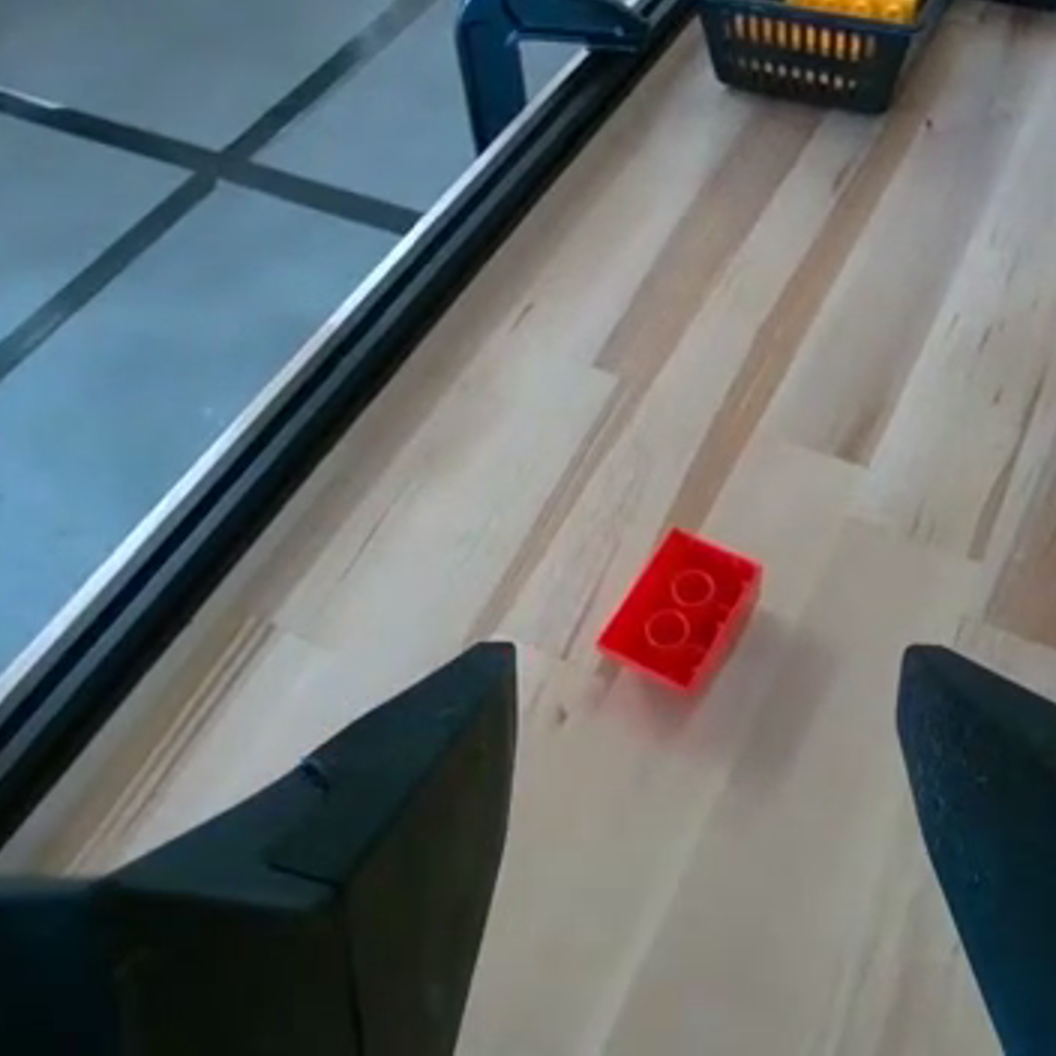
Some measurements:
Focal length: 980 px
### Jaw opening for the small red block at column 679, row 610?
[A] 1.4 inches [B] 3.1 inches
A

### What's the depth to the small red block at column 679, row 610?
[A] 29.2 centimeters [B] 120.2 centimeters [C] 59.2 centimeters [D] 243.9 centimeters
A

